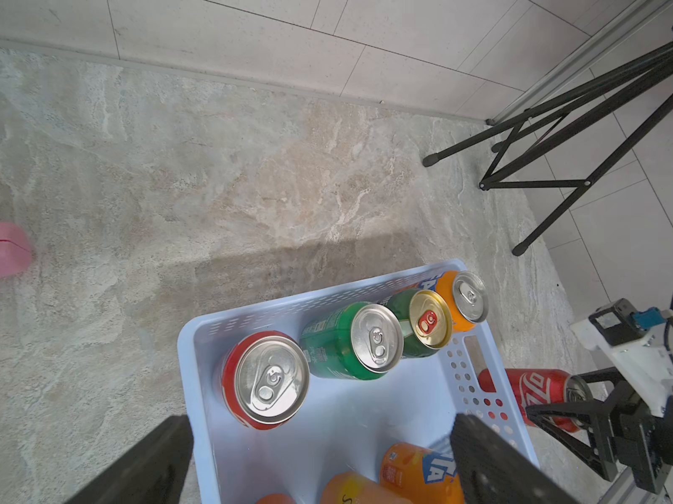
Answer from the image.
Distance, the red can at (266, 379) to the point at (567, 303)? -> 68.0 cm
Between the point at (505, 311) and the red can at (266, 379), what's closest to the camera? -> the red can at (266, 379)
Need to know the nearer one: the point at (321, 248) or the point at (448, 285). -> the point at (448, 285)
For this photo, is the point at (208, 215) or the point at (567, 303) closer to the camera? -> the point at (208, 215)
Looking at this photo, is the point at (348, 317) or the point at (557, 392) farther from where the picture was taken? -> the point at (557, 392)
